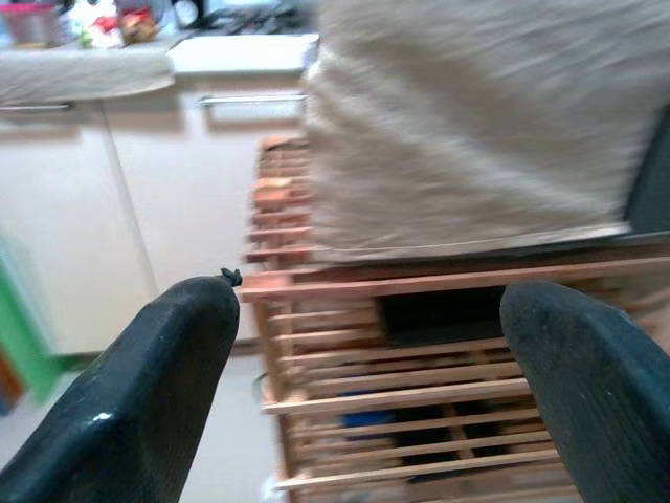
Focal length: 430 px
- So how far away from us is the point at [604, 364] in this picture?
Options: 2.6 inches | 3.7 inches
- 2.6 inches
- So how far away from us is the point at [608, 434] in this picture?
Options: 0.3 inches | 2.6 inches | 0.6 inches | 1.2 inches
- 2.6 inches
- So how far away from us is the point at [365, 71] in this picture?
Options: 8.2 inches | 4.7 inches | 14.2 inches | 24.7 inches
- 14.2 inches
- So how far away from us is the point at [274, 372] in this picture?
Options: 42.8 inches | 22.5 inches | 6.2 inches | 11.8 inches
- 22.5 inches
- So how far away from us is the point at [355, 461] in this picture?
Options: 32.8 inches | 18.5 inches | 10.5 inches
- 32.8 inches
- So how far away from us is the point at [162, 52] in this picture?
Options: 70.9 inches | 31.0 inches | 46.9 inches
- 31.0 inches
